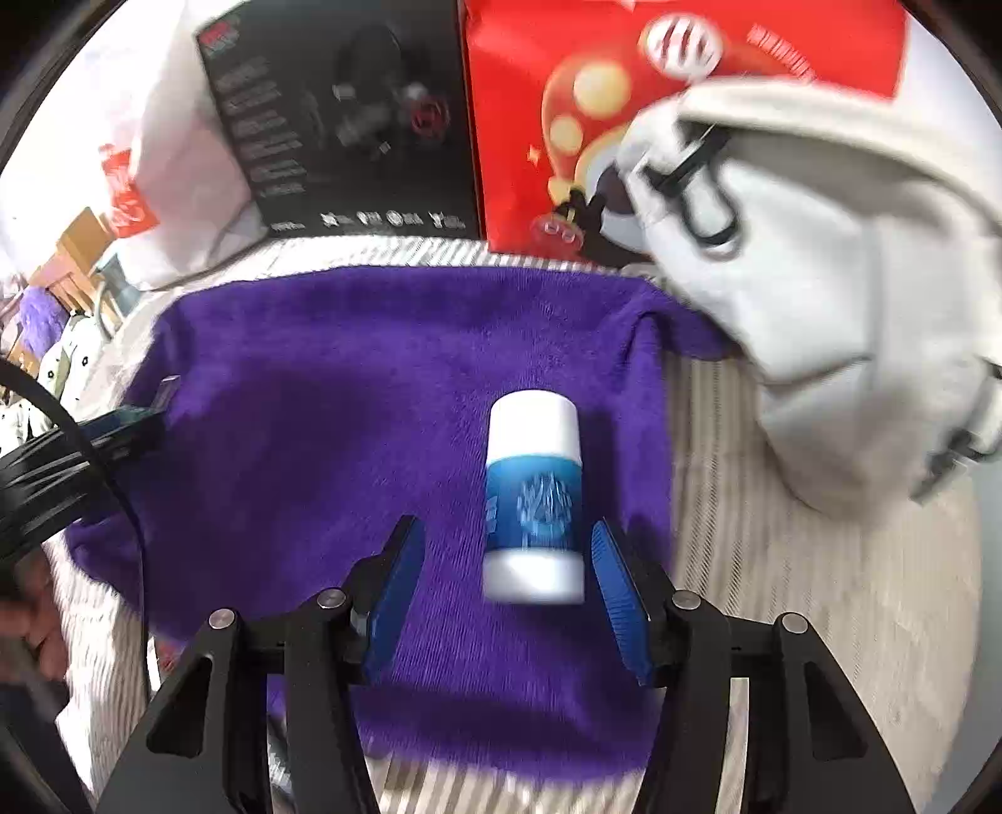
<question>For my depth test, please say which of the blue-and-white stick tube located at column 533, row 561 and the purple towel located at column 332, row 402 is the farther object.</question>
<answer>It's the purple towel.</answer>
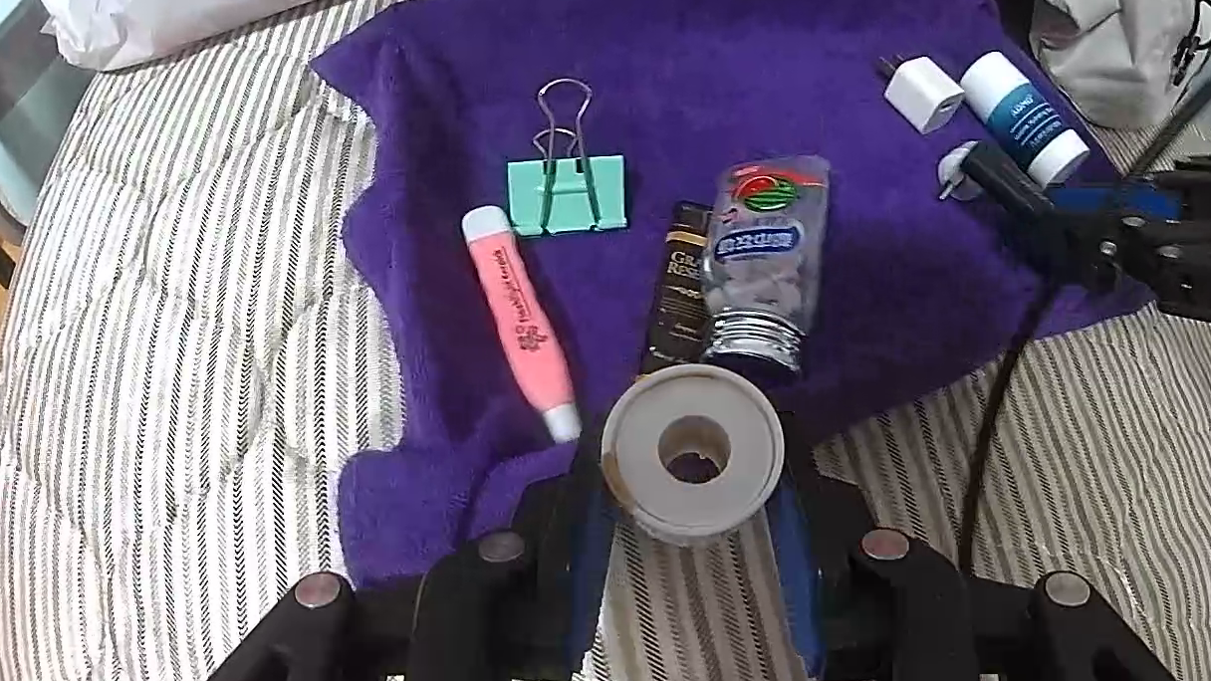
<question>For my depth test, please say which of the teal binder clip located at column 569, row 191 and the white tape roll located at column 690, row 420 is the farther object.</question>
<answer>It's the teal binder clip.</answer>
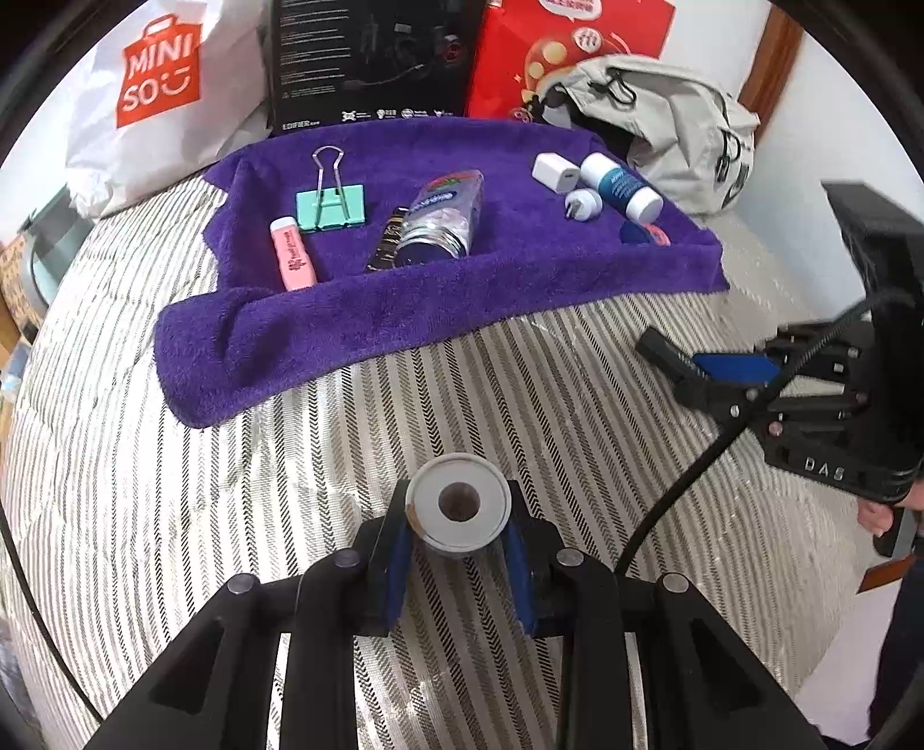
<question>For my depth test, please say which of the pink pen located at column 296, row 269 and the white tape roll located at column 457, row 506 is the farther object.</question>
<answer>It's the pink pen.</answer>
